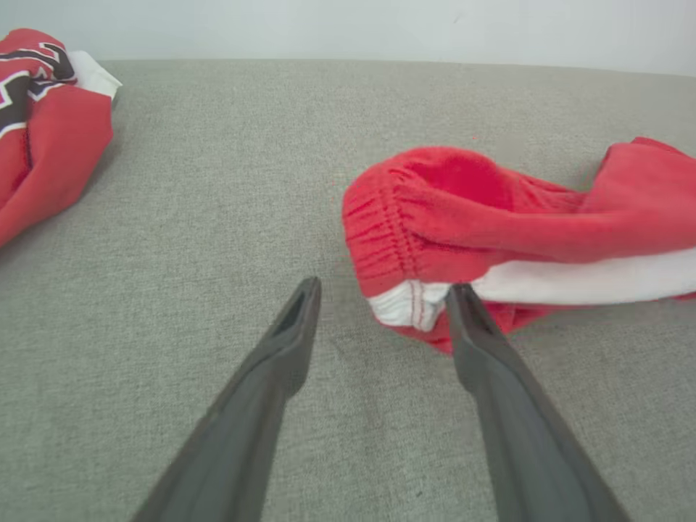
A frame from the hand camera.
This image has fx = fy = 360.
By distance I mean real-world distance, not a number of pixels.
<question>How far apart, point to point, are the spot at (576, 423) and the spot at (686, 148)?</question>
<answer>29.9 centimetres</answer>
<question>What's the depth to the spot at (686, 148)?</question>
<answer>28.9 centimetres</answer>
<question>Given the spot at (148, 46) and the spot at (311, 409), return the one farther from the camera.</question>
<answer>The spot at (148, 46)</answer>
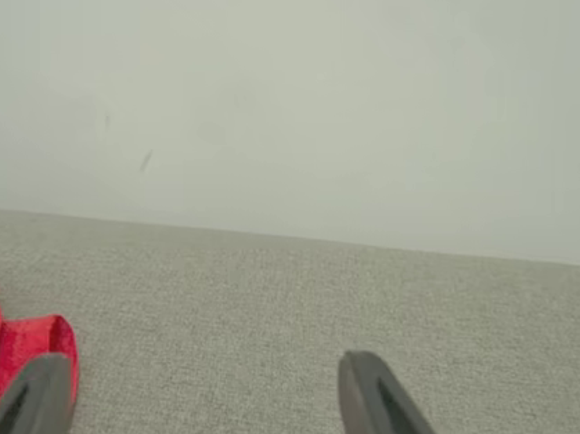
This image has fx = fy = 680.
<question>How far apart, point to point, are the spot at (159, 412) and the spot at (62, 284)?</question>
<answer>11.9 centimetres</answer>
<question>What's the depth to the spot at (343, 249)?</question>
<answer>44.6 centimetres</answer>
<question>Given the spot at (62, 284) and the spot at (262, 163), return the one farther from the camera.</question>
<answer>The spot at (262, 163)</answer>
